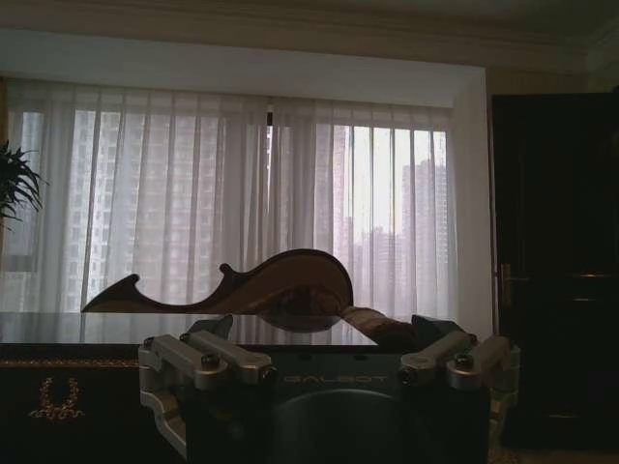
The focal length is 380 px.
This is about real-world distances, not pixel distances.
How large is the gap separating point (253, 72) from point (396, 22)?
942 millimetres

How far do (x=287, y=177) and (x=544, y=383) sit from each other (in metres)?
2.179

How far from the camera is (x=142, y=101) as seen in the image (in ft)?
9.727

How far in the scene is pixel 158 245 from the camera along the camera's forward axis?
2.876 meters

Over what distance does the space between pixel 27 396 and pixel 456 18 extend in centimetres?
262.5

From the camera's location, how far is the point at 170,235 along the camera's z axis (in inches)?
113.92

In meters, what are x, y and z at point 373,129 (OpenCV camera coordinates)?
(0.585, -0.880, 3.185)

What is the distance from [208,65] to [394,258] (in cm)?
196.7

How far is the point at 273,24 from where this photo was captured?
2.203m

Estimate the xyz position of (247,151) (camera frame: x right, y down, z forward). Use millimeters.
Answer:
(-457, -657, 3028)

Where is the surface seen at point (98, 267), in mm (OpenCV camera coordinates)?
(-1537, 254, 2807)

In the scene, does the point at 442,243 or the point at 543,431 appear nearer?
the point at 543,431

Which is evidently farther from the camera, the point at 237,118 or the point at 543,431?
the point at 237,118

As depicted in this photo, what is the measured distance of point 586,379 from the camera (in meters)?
2.019

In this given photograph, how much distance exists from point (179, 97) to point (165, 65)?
1.874ft

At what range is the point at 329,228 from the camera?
3058 millimetres

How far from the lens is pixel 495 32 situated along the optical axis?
2.312 metres

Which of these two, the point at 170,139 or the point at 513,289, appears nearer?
the point at 513,289

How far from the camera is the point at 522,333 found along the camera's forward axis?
2.064 metres

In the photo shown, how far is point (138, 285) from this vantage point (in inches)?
111.49

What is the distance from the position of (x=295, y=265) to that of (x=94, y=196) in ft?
5.529
